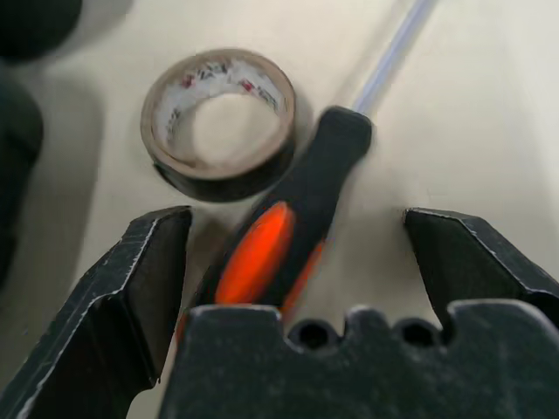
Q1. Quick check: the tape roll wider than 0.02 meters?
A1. yes

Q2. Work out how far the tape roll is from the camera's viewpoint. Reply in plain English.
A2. Depth: 0.117 meters.

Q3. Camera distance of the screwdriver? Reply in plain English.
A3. Its depth is about 0.088 meters.

